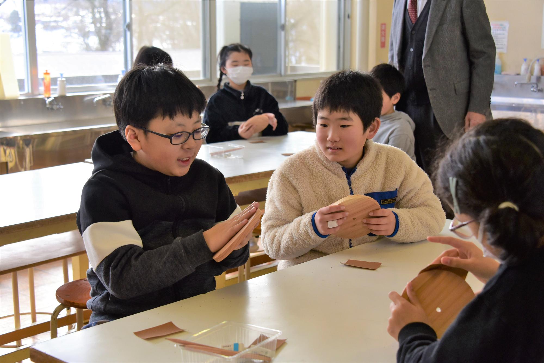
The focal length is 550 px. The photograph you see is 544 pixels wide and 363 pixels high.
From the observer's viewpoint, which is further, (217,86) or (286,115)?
(286,115)

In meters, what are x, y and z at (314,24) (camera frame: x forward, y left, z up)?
(6.43, -0.50, 1.85)

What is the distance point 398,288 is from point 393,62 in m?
2.32

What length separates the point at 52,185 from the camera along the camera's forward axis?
2.35 m

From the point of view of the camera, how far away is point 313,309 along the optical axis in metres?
1.16

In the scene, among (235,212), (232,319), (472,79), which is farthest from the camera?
(472,79)

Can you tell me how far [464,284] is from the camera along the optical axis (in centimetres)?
107

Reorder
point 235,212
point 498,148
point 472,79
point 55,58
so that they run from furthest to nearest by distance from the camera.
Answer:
point 55,58
point 472,79
point 235,212
point 498,148

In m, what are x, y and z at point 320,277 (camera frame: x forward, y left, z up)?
(1.34, -0.12, -0.24)

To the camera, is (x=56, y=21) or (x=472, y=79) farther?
(x=56, y=21)

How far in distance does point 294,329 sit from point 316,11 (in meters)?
5.83

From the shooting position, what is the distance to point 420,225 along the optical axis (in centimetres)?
164

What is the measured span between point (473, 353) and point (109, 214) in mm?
858

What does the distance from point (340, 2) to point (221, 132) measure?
3624 mm

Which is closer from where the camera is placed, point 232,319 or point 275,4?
point 232,319

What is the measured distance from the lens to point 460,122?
10.1ft

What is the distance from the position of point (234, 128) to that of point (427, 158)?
4.22 ft

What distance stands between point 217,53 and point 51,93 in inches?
68.9

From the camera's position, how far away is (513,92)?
204 inches

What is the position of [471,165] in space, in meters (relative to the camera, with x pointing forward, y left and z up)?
(0.82, -0.30, 0.02)

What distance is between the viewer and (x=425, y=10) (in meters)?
3.05

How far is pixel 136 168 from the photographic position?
1408 mm

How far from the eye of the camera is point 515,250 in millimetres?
794
